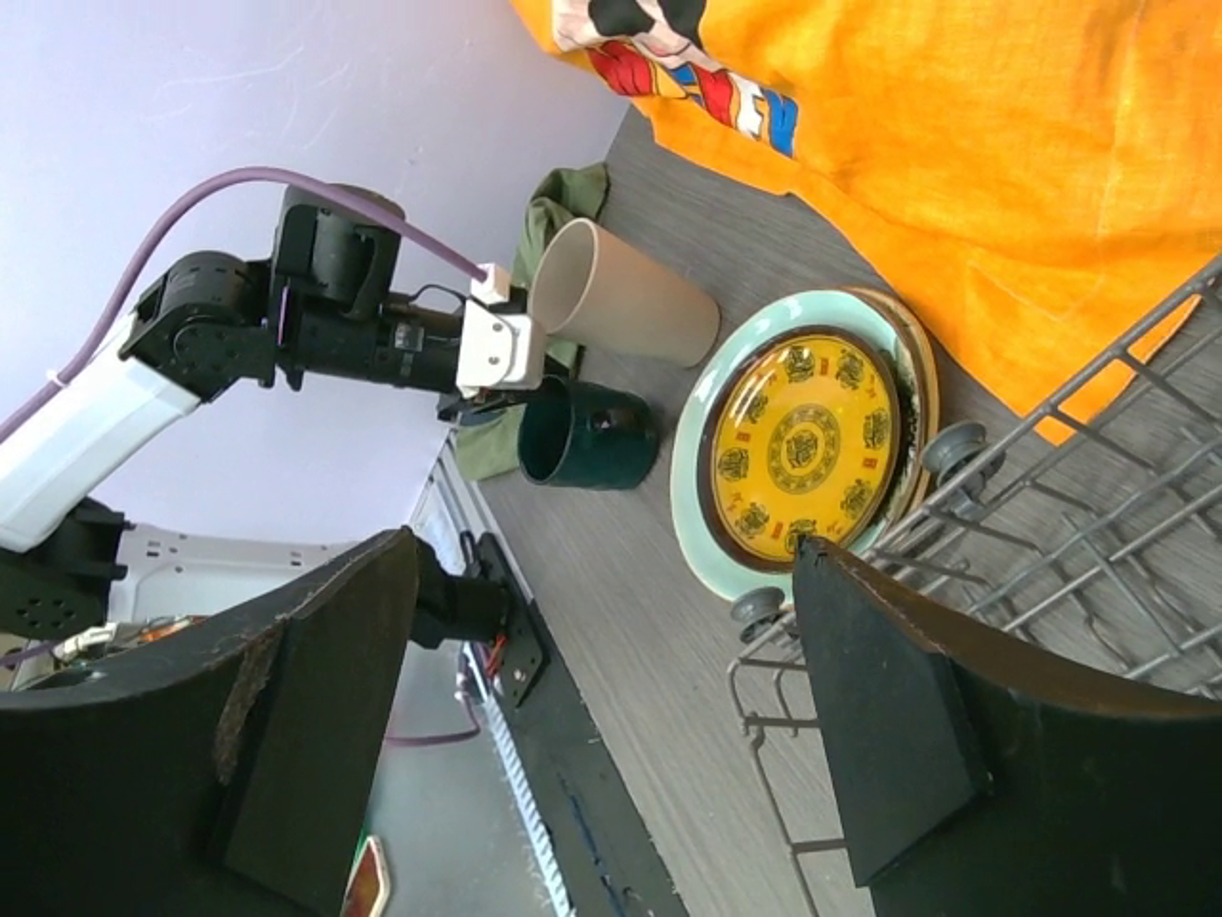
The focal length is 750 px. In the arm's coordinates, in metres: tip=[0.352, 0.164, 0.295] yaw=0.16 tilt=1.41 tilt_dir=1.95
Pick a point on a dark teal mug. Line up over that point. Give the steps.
Dark teal mug: at (587, 434)
Spot straight below the gripper: (1138, 679)
Offset right in the picture ~ -0.298 m
Offset up in the picture ~ 0.205 m
Picture right, in the arm's axes = (cos(yaw), sin(yaw)) = (cos(0.16), sin(0.16)) = (0.987, 0.159)
Picture up, in the arm's axes = (-sin(yaw), cos(yaw)) = (-0.159, 0.987)
Move = offset right * picture right + offset up * picture up = -0.298 * (0.987, 0.159) + 0.205 * (-0.159, 0.987) = (-0.327, 0.155) m
Goal = tip + move = (0.352, 0.164) + (-0.327, 0.155) = (0.025, 0.319) m
Length of the move = sqrt((-0.327)**2 + 0.155**2) = 0.362 m
Lined up already (within 0.02 m)? 0.362 >= 0.02, so no
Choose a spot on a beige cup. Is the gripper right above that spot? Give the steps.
Beige cup: at (600, 295)
Spot straight below the gripper: (1138, 679)
Offset right in the picture ~ -0.219 m
Offset up in the picture ~ 0.265 m
Picture right, in the arm's axes = (cos(yaw), sin(yaw)) = (cos(0.16), sin(0.16)) = (0.987, 0.159)
Picture up, in the arm's axes = (-sin(yaw), cos(yaw)) = (-0.159, 0.987)
Move = offset right * picture right + offset up * picture up = -0.219 * (0.987, 0.159) + 0.265 * (-0.159, 0.987) = (-0.258, 0.227) m
Goal = tip + move = (0.352, 0.164) + (-0.258, 0.227) = (0.094, 0.391) m
Length of the move = sqrt((-0.258)**2 + 0.227**2) = 0.344 m
Lined up (within 0.02 m)? 0.344 >= 0.02, so no
